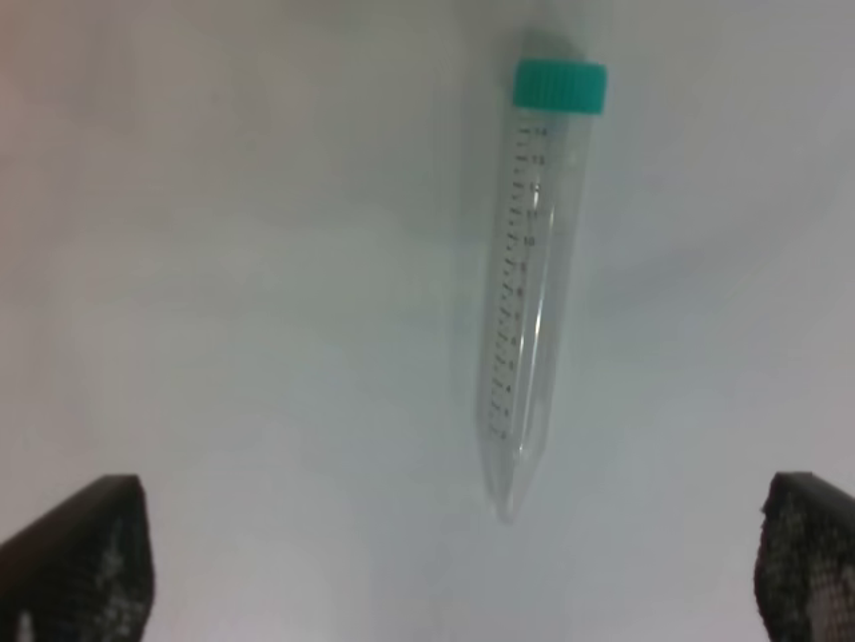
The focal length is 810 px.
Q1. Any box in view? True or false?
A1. false

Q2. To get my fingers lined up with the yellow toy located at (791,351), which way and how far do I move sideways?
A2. not in frame

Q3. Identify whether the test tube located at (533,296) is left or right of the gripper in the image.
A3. right

